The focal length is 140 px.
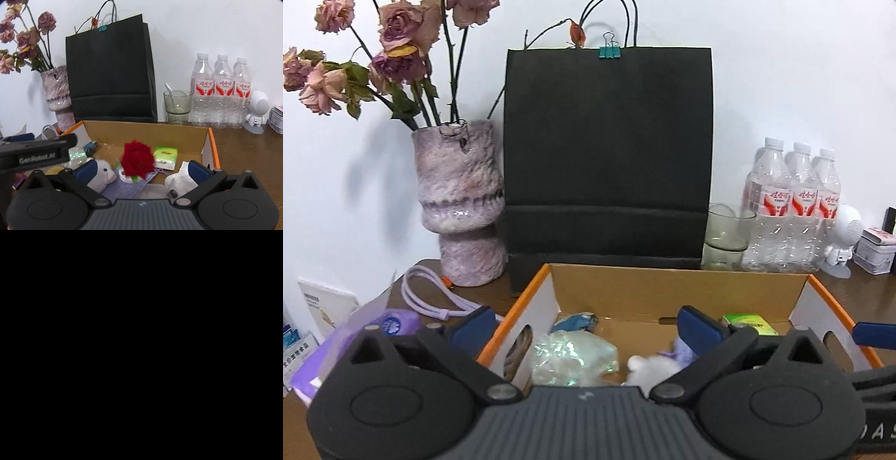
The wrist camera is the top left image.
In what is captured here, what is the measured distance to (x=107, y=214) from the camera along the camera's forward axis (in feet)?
0.142

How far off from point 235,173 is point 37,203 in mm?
320

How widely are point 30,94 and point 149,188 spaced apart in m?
0.822

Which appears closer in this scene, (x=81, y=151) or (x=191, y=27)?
(x=81, y=151)

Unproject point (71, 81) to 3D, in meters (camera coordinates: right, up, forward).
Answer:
(-0.215, 0.107, 0.384)

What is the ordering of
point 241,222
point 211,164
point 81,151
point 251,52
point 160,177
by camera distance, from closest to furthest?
point 241,222 → point 211,164 → point 160,177 → point 81,151 → point 251,52

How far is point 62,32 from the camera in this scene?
436mm

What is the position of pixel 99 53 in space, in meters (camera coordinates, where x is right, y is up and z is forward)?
(-0.116, 0.170, 0.345)

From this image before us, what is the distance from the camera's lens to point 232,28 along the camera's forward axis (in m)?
0.308

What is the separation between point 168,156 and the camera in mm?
267

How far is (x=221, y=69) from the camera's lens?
346 mm

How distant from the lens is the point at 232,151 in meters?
0.289

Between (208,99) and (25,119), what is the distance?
3.438 feet

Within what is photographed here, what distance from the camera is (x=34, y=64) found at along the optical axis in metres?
0.373

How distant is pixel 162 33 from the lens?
0.378 meters

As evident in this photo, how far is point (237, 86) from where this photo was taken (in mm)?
336

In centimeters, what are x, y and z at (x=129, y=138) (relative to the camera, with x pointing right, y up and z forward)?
(-2.8, -5.8, 33.8)

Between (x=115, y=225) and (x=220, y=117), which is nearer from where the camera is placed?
(x=115, y=225)

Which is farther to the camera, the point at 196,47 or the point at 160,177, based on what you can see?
the point at 196,47

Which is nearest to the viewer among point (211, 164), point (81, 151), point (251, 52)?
point (211, 164)

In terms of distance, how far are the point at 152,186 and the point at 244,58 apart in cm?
42.7

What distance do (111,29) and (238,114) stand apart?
1.483 feet

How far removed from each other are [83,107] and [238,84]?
474 mm
